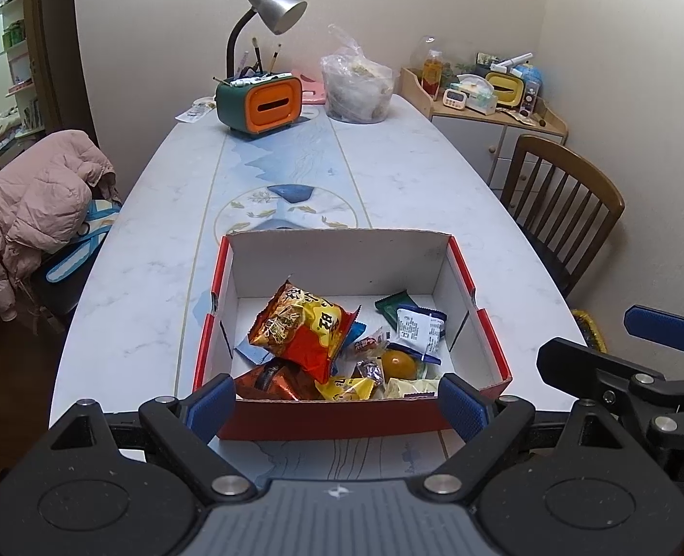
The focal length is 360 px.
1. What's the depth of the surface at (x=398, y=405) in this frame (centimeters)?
29.2
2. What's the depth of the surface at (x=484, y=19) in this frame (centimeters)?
109.3
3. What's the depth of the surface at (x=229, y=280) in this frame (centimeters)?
39.8
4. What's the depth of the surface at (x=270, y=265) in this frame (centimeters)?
45.0
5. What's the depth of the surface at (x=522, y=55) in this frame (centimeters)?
116.4
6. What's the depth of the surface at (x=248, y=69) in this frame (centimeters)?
83.6
